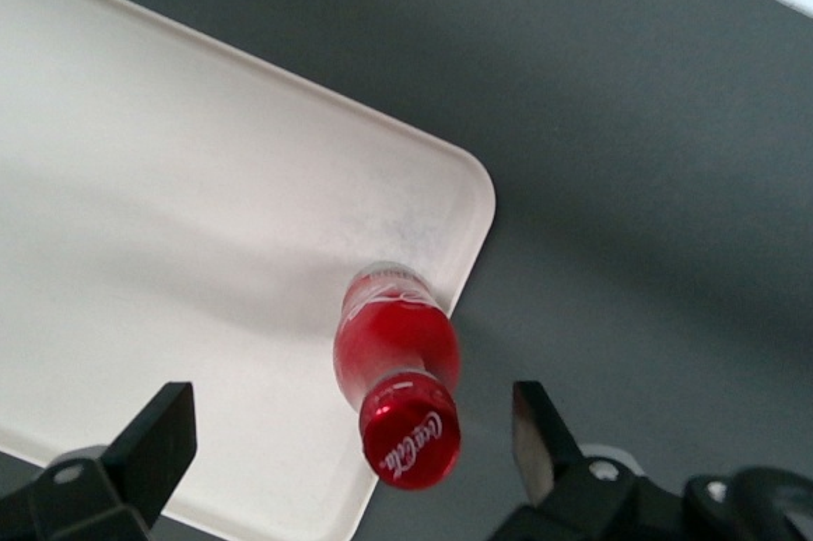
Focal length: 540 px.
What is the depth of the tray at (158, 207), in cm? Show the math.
Physical size ≈ 27.3 cm
Edges: (35, 462), (222, 43)
Apparent size = √((222 - 35)² + (462 - 43)²) = 459 px
Distance from the camera = focal length × physical size / apparent size = 540 × 27.3 / 459 = 32.1 cm
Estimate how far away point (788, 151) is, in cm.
34.2
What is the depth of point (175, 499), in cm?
32.3
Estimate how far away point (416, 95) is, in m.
0.33
